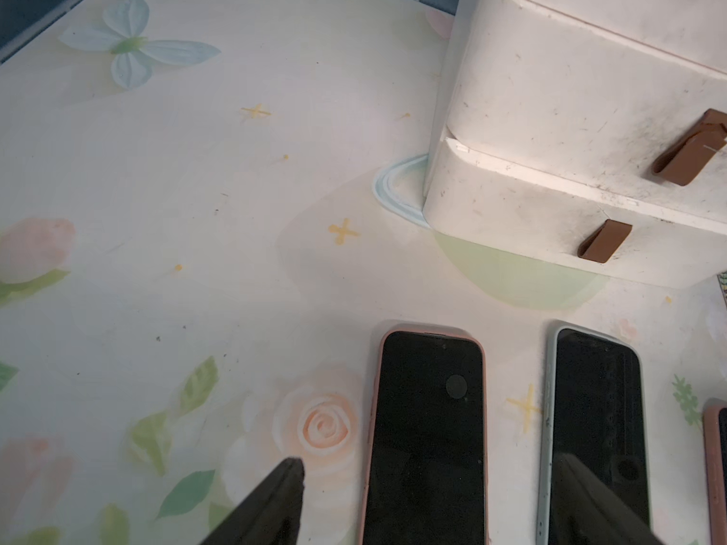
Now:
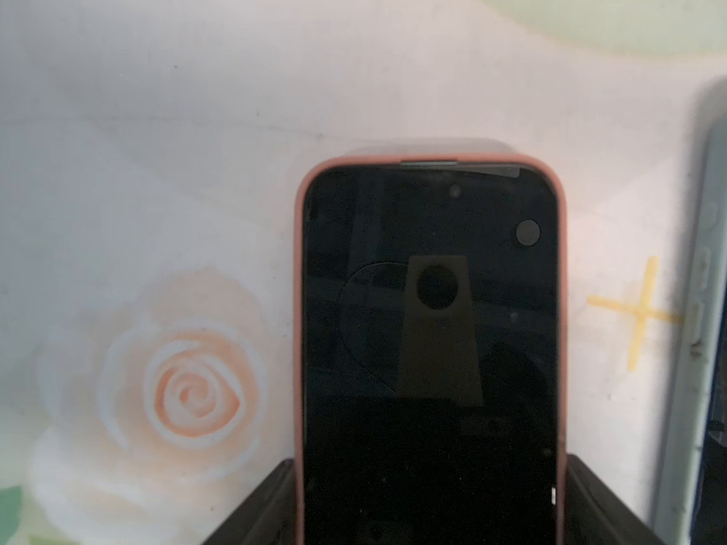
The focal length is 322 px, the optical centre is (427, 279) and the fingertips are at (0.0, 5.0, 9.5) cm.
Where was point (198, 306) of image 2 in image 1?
[335, 381]
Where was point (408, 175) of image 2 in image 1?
[426, 338]
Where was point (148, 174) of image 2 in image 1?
[323, 319]
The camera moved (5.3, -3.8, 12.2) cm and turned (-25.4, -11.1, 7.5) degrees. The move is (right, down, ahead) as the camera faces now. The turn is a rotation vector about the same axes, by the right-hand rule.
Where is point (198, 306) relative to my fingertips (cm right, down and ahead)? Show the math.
Same point in image 1: (335, 381)
Lens distortion: small
Corrected for the turn = (335, 381) rotated by (25.4, 11.1, -7.5) degrees = (407, 240)
Shift in x = 407 - 198 = 209 px
Pixels from centre = 407 - 427 = -20 px
Depth = (focal length * move right - pixels from centre * move ahead) / shift = (322 * 5.3 - (-20) * 12.2) / 209 = (1706.6 - (-244)) / 209 = 1950.6 / 209 = 9.3 cm
Right of the camera = (x - centre x) * depth / focal length = (198 - 427) * 9.3 / 322 = -6.6 cm
Down from the camera = (y - centre y) * depth / focal length = (306 - 279) * 9.3 / 322 = 0.8 cm
Offset = (right, down, depth) - fingertips = (-6.6, 0.8, 9.3) - (0.0, 5.0, 9.5) = (-6.6, -4.2, -0.2) cm
Would closing now pinch that exact spot? no
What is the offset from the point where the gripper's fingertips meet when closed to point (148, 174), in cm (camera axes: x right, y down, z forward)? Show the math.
Same point in image 1: (323, 319)
Lens distortion: small
Corrected for the turn = (323, 319) rotated by (25.4, 11.1, -7.5) degrees = (383, 183)
Shift in x = 383 - 148 = 235 px
Pixels from centre = 383 - 427 = -44 px
Depth = (focal length * move right - pixels from centre * move ahead) / shift = (322 * 5.3 - (-44) * 12.2) / 235 = (1706.6 - (-536.8)) / 235 = 2243.4 / 235 = 9.5 cm
Right of the camera = (x - centre x) * depth / focal length = (148 - 427) * 9.5 / 322 = -8.2 cm
Down from the camera = (y - centre y) * depth / focal length = (174 - 279) * 9.5 / 322 = -3.1 cm
Offset = (right, down, depth) - fingertips = (-8.2, -3.1, 9.5) - (0.0, 5.0, 9.5) = (-8.2, -8.1, 0.0) cm
Would closing now pinch that exact spot? no
